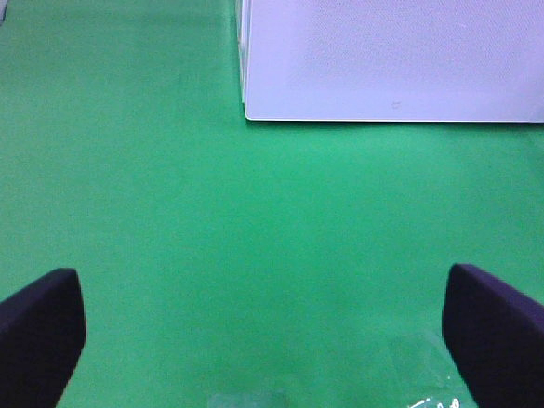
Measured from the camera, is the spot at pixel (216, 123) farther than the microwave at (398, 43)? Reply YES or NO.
YES

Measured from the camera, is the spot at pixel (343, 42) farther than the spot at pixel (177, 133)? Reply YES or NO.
NO

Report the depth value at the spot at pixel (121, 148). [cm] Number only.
50.0

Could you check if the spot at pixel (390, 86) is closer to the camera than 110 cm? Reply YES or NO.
YES

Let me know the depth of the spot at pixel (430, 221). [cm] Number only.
45.0

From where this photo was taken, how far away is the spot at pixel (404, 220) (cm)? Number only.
44.9

